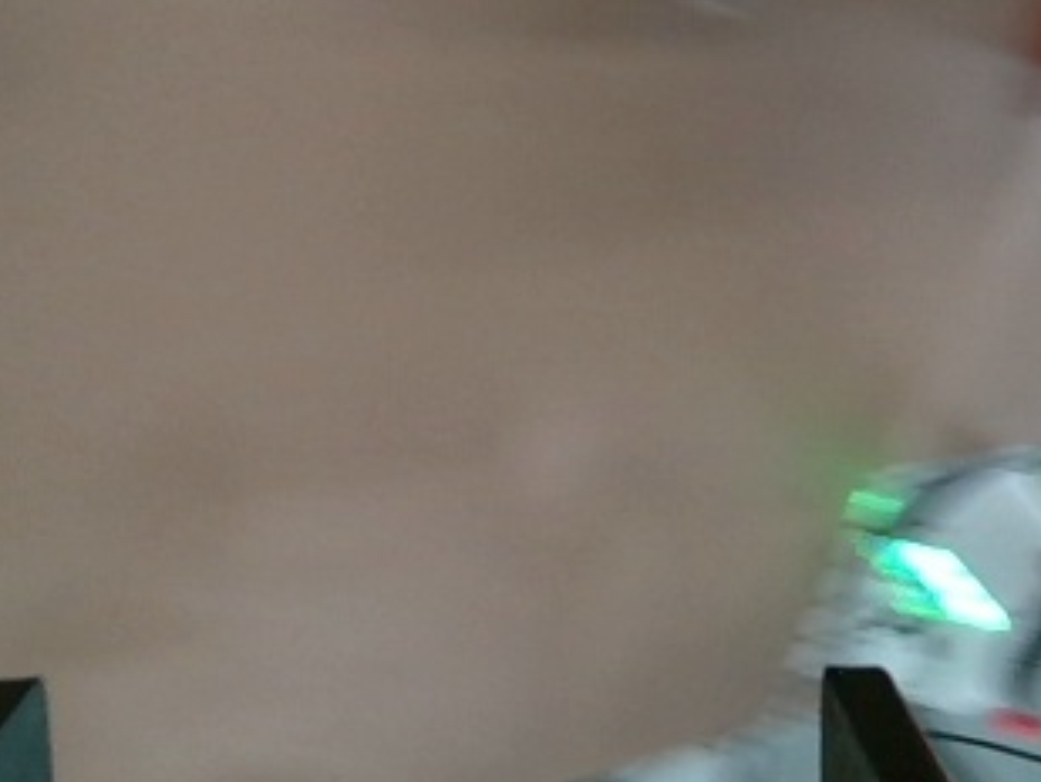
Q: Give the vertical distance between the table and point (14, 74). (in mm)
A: 0
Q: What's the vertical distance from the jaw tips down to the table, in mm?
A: 451
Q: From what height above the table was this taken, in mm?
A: 555
